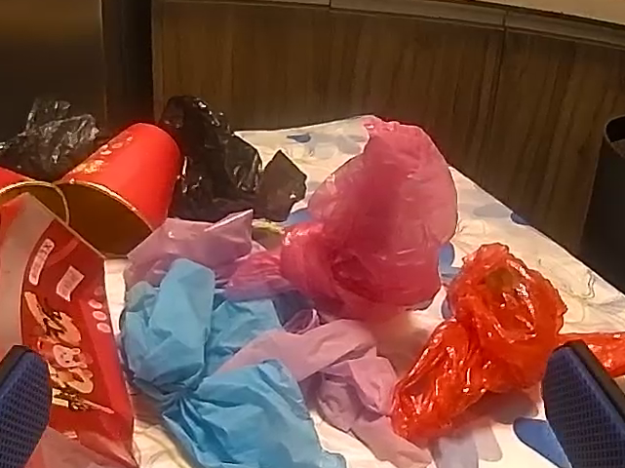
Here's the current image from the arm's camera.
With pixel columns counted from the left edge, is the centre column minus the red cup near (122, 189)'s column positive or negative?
positive
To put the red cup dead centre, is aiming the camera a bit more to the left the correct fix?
yes
